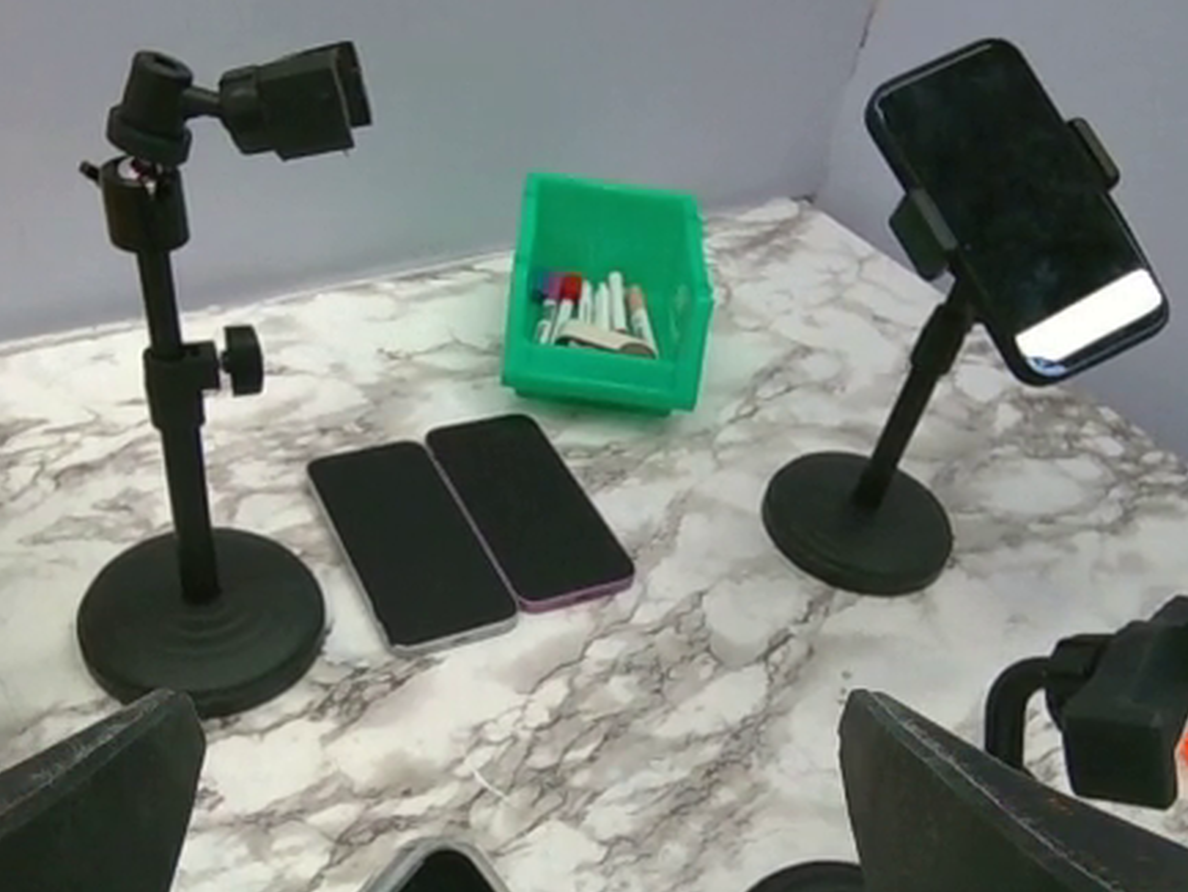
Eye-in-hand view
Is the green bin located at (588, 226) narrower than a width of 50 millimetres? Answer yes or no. no
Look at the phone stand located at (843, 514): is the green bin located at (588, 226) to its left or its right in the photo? left
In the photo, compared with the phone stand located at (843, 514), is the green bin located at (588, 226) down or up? up
